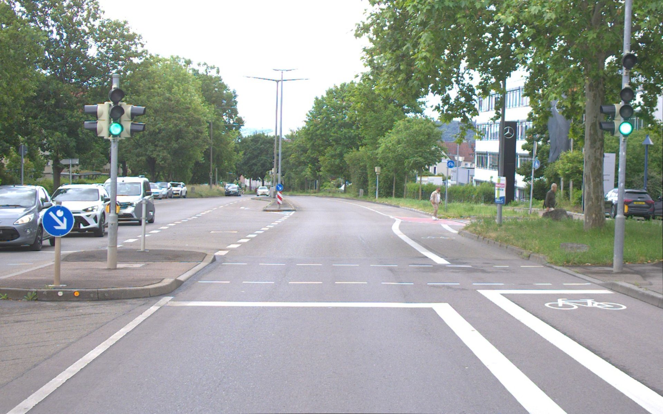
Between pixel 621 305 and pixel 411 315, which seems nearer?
pixel 411 315

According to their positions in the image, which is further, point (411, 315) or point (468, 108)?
point (468, 108)

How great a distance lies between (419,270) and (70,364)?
11.3 metres

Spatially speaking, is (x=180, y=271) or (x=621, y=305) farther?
(x=180, y=271)

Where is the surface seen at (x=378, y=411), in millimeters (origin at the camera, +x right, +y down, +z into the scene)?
(335, 1405, 8000)

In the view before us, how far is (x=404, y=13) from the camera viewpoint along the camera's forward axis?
27.1 m

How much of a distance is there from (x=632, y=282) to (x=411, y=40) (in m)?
11.5

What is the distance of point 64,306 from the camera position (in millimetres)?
14426

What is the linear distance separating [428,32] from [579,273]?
27.0 ft

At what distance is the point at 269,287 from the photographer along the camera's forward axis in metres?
17.2

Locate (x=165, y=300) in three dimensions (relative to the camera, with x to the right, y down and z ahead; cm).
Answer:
(-210, 124, 1516)

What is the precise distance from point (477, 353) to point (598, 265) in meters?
11.6

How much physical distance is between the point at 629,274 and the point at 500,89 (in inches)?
644

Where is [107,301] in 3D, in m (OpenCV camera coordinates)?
(-2.81, 1.25, 15.02)

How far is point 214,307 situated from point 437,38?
11087mm

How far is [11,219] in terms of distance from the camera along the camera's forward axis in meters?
25.8

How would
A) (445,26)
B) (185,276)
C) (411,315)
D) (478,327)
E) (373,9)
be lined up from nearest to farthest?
1. (478,327)
2. (411,315)
3. (185,276)
4. (445,26)
5. (373,9)

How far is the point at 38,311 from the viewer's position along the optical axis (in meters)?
13.9

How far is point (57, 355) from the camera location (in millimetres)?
10378

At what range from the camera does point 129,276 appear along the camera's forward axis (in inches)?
726

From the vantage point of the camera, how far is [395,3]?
29.3 m

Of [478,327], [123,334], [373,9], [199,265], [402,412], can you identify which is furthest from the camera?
[373,9]

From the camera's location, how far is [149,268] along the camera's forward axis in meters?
19.9
